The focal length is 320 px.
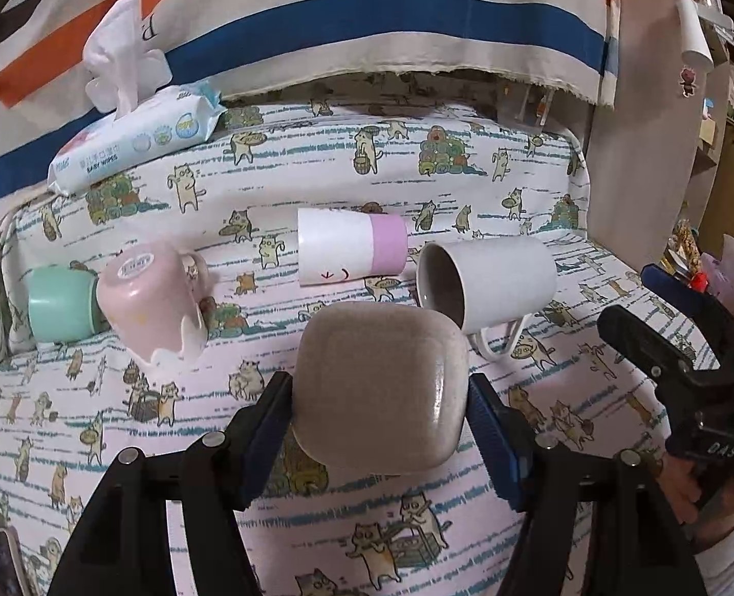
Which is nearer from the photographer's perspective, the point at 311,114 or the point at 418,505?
the point at 418,505

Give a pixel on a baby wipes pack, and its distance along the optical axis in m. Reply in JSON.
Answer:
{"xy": [132, 138], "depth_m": 0.214}

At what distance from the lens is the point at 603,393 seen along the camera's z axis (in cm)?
20.7

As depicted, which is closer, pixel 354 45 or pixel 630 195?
pixel 354 45

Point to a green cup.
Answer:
(58, 304)

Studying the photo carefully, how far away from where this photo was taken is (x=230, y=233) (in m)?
0.32

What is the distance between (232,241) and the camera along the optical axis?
33.1cm

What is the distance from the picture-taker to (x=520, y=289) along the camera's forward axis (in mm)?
235

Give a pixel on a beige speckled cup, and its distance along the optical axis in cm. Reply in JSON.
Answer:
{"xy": [381, 383], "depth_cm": 9.6}

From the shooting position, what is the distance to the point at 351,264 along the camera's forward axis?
29.7 cm

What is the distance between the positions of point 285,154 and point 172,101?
0.14 m

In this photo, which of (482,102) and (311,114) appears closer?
(311,114)

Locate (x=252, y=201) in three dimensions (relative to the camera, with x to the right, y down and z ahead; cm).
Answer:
(-12.1, -10.1, 30.5)

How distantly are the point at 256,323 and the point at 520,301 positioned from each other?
9.24 inches

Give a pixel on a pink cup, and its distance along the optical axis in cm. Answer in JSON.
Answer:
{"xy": [148, 307], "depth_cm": 19.0}

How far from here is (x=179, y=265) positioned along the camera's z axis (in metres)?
0.22

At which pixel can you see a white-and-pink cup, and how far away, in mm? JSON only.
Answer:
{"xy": [350, 253], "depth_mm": 291}

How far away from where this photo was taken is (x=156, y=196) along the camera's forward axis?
26.4cm

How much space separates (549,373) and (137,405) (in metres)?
0.35

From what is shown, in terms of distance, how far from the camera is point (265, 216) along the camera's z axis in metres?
0.33

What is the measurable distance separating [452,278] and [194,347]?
241 millimetres

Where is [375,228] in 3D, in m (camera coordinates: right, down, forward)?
(0.008, -0.066, 0.297)

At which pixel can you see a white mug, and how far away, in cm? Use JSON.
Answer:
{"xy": [486, 281], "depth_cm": 22.1}
